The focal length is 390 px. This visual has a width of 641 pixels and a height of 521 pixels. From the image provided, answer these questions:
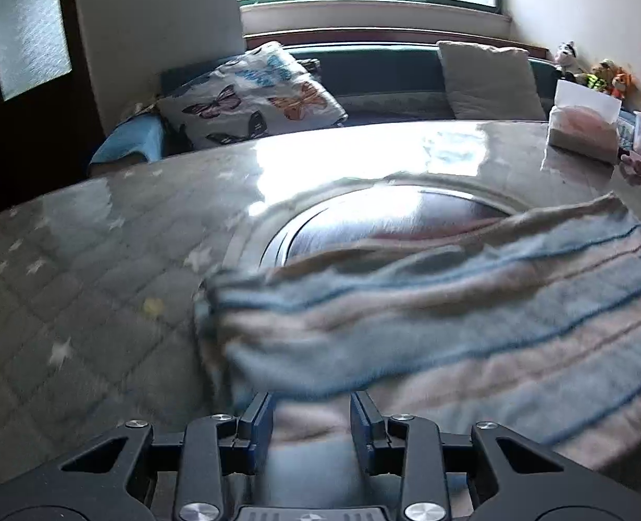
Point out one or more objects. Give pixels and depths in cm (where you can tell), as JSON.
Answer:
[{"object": "striped garment", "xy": [439, 317], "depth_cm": 23.1}, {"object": "counter", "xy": [65, 276], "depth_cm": 29.9}, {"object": "round recessed ring", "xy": [393, 213]}, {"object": "butterfly cushion", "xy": [257, 92], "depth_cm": 143.2}]

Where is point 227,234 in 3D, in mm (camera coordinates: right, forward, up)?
(-80, 331, 23)

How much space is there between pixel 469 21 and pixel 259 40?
5.352 feet

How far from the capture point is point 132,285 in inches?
11.04

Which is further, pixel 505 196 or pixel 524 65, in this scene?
pixel 524 65

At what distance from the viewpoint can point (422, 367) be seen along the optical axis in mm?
199

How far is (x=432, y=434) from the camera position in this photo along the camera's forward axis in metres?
0.085

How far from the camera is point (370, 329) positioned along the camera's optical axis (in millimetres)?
216

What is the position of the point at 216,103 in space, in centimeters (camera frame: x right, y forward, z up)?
(-40.0, 139.2, 62.2)

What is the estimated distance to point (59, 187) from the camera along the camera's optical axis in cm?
185.4

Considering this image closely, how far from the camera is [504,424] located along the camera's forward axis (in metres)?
0.164

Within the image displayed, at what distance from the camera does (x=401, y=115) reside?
1.869 metres

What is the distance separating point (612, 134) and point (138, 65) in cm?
191.1

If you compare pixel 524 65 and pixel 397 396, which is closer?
pixel 397 396

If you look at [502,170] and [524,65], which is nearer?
[502,170]

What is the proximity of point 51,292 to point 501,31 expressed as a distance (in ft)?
10.927

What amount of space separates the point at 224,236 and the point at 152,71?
5.778 ft

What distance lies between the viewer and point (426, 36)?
214.5 cm
